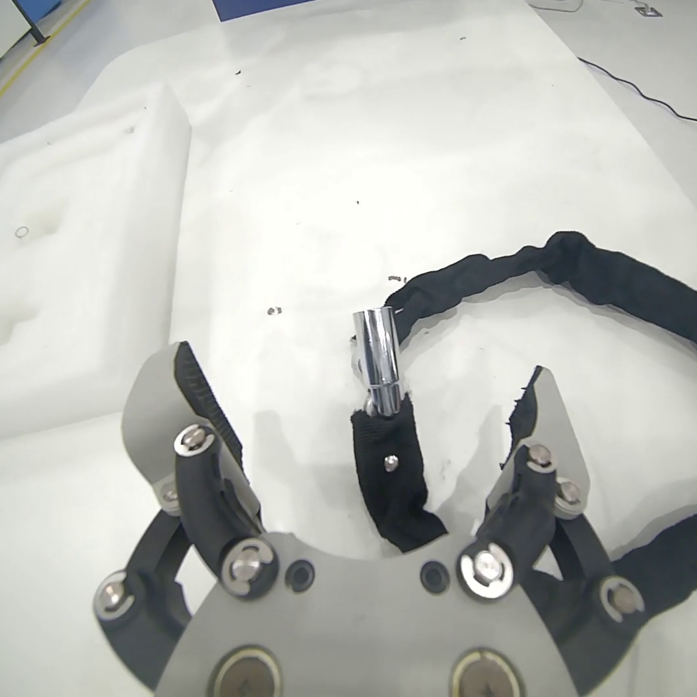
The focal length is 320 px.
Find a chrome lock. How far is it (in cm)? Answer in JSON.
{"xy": [377, 360], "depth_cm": 13.4}
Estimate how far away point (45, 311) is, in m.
0.18
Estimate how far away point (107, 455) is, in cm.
16.7
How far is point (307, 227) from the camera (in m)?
0.23
